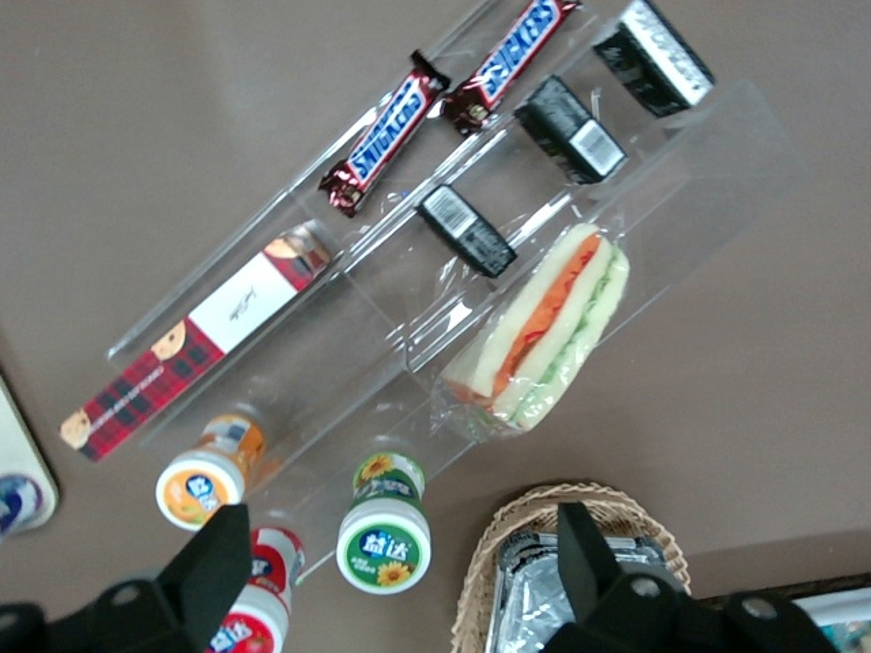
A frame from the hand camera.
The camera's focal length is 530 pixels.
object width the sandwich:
5 cm
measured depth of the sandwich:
28 cm
